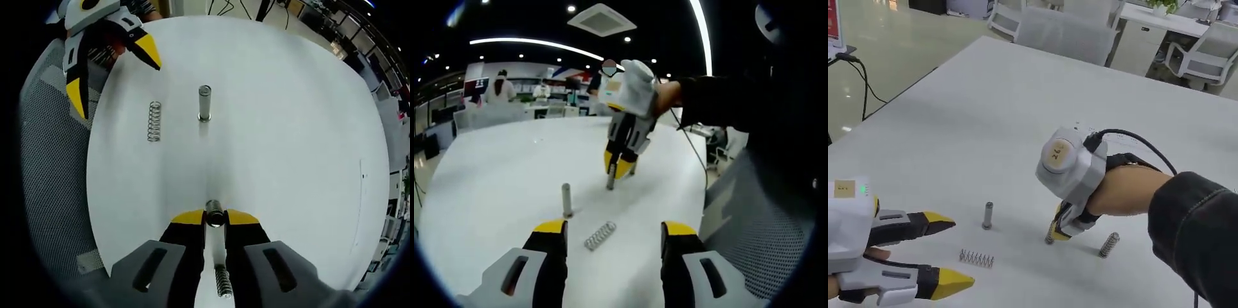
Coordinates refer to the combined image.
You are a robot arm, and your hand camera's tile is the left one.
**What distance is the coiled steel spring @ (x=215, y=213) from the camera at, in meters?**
0.110 meters.

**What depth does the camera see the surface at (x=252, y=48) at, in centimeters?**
21.3 centimeters.

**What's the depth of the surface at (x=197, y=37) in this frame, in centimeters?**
21.4 centimeters.

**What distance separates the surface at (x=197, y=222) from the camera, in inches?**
3.5 inches.

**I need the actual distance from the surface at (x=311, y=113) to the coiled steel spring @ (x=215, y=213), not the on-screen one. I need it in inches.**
9.1 inches.

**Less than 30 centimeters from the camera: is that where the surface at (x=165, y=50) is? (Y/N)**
Y.

